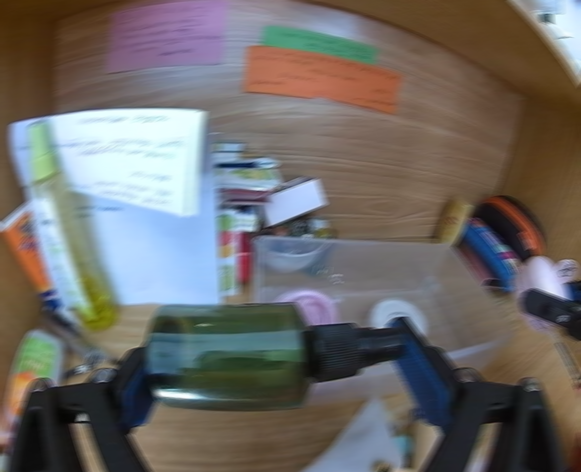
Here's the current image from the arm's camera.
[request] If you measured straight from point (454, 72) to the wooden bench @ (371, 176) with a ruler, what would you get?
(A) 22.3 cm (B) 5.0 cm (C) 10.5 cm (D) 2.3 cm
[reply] A
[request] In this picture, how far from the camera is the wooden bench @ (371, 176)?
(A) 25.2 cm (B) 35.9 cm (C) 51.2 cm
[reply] B
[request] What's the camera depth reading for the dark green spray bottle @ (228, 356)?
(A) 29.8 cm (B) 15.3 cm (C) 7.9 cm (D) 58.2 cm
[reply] C
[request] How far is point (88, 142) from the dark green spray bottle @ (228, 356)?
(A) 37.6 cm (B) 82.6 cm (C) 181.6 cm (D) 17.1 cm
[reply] D
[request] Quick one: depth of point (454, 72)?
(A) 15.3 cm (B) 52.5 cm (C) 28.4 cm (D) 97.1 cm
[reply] C
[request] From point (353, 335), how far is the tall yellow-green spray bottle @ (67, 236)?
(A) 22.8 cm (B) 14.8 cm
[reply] A
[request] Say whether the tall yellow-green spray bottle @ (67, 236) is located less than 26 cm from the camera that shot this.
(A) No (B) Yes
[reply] B
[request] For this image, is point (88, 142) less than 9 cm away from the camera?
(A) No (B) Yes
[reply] A
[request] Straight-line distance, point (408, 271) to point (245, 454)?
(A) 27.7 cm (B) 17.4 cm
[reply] A
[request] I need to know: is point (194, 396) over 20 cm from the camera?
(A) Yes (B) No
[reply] B
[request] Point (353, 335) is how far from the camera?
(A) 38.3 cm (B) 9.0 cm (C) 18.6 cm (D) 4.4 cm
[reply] B
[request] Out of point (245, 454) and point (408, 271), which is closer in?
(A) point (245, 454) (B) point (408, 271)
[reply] A
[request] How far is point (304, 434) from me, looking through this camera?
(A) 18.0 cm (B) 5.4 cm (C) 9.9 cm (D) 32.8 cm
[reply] A
